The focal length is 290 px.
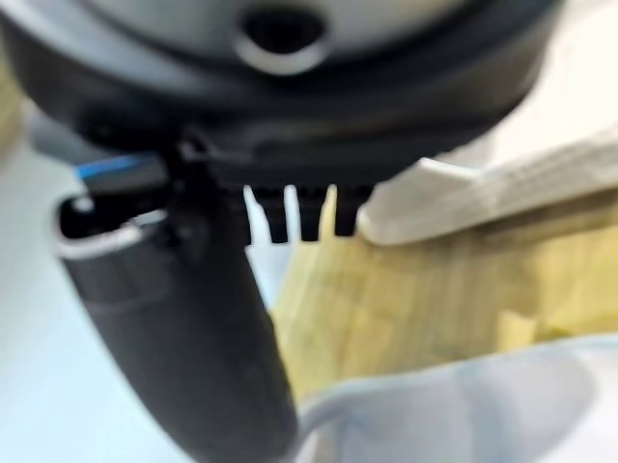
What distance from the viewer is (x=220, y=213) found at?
0.203ft

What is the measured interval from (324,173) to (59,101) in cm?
4.6

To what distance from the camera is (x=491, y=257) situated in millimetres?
167

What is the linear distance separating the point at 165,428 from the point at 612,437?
0.151m

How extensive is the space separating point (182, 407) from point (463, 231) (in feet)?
0.594

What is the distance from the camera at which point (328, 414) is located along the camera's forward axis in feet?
0.577

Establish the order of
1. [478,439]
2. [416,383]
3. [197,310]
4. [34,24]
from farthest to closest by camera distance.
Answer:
[416,383] → [478,439] → [197,310] → [34,24]

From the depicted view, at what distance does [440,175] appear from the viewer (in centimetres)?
17.3

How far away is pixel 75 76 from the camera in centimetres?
4.2

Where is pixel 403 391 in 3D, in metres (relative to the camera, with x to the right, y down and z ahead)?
(0.052, 0.085, 0.164)

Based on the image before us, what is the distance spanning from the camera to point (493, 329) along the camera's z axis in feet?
0.502

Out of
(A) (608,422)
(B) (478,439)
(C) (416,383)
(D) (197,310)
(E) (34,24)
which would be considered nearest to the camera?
(E) (34,24)

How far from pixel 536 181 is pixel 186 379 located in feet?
0.566

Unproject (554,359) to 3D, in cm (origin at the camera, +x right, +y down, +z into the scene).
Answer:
(10.6, 5.2, 12.6)

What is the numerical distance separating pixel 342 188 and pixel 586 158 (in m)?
0.117

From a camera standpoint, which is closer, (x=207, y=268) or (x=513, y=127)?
(x=207, y=268)

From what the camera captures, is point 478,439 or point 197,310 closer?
point 197,310

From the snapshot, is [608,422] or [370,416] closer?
[608,422]

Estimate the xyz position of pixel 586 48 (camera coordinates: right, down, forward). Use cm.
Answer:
(14.1, -9.7, 14.6)

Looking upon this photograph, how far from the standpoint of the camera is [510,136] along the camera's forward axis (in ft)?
0.562

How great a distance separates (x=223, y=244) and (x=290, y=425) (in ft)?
0.212

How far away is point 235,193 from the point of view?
7.1cm

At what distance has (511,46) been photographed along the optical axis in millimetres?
47
